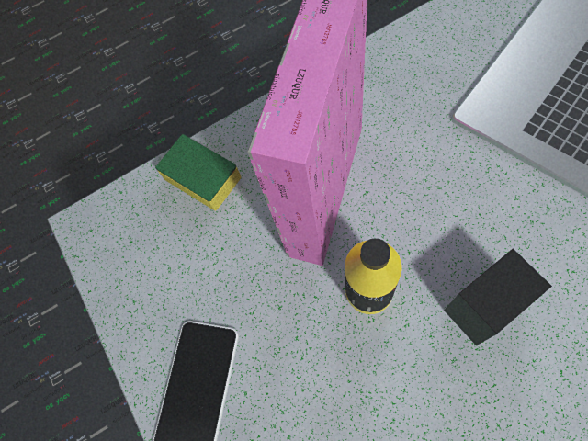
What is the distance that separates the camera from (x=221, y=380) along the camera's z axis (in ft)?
2.055

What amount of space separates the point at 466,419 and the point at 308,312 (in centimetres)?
22.7

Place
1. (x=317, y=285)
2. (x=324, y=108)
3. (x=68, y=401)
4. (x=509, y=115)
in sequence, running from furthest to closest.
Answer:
(x=68, y=401), (x=509, y=115), (x=317, y=285), (x=324, y=108)

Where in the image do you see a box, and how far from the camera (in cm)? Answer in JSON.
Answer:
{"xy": [312, 124], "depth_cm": 41.5}

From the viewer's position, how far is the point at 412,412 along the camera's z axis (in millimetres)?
598

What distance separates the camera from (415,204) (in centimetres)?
69.5

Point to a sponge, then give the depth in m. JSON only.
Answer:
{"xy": [198, 172], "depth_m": 0.703}

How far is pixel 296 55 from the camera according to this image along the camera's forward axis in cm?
44.3

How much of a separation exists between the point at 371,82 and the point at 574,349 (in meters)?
0.465

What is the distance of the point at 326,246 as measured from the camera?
2.181 ft

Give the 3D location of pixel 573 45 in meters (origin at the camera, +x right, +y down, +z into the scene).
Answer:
(0.421, -0.263, 0.749)

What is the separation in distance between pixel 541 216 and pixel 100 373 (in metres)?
1.113

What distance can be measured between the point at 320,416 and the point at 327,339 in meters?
0.093

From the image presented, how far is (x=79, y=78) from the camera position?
1.655m

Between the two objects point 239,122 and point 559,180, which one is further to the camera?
point 239,122

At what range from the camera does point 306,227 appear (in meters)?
0.547

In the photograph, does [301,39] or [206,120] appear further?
[206,120]

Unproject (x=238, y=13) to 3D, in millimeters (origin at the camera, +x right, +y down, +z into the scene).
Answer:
(-188, -702, 1687)

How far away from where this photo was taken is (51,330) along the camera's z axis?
134.5cm
